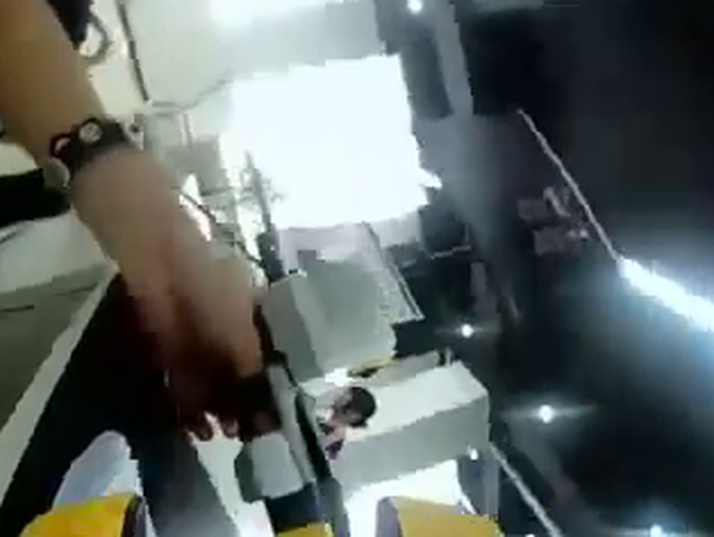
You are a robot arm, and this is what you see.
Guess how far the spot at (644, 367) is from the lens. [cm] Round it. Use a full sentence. In this image, the depth of the spot at (644, 367) is roughly 264 cm.
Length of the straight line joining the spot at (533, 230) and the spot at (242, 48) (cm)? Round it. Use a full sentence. Going straight from the spot at (533, 230) to the spot at (242, 48) covers 393 cm.
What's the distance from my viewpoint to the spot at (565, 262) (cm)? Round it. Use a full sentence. Looking through the camera, the spot at (565, 262) is about 102 cm away.
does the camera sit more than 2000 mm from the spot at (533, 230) No.
